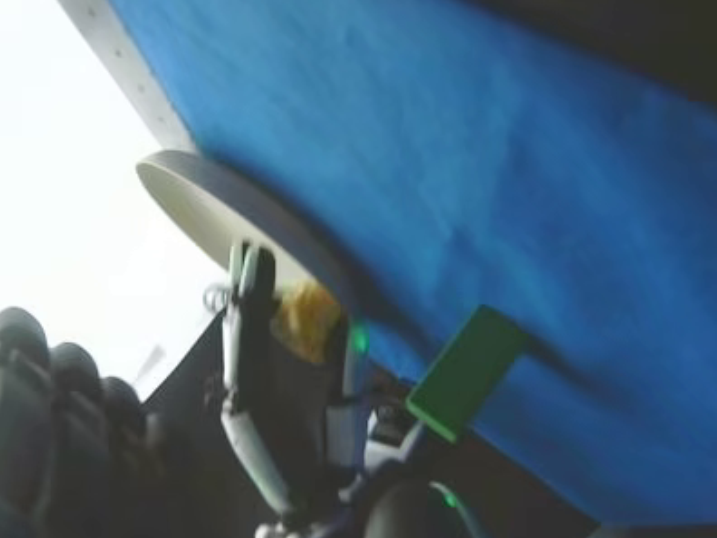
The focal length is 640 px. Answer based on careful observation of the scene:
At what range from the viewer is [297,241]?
35.4 cm

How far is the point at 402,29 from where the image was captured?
16.4 centimetres

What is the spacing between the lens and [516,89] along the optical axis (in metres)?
0.157

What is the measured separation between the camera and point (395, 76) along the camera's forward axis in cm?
18.4

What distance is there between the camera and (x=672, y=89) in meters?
0.128

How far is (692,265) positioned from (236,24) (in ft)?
0.512

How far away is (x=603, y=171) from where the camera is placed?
162mm

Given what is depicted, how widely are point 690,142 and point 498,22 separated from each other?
0.153 ft

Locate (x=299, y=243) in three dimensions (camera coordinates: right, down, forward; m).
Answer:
(-0.033, -0.013, 0.355)

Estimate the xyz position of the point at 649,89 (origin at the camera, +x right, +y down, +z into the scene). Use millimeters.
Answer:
(57, -35, 132)

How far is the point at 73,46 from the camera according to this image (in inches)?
13.20

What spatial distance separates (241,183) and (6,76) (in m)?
0.134

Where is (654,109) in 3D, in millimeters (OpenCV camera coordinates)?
(59, -32, 135)

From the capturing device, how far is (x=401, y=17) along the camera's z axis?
16.1 centimetres

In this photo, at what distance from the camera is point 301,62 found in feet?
0.689

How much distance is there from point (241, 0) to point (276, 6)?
1.6 cm
